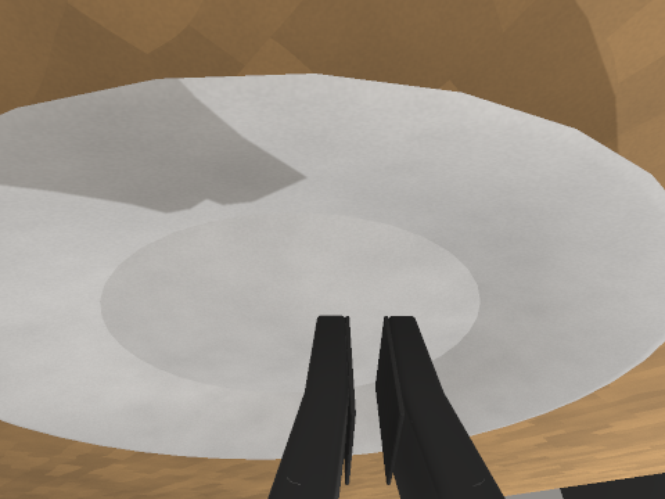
Quick one: depth of the plate at (x=254, y=230)? In centimetres, please.

The plate at (x=254, y=230) sits about 10.9 centimeters away.

Of the spot at (x=276, y=214) and the spot at (x=493, y=426), which one is farther from the camera?

The spot at (x=493, y=426).

How far away does the spot at (x=522, y=264) sit from the point where this was shot? In centimetres, please.

Roughly 11.8 centimeters.

Can you tell how far the spot at (x=359, y=237) is from the camera? In centimetres, please.

11.3 centimeters or so.

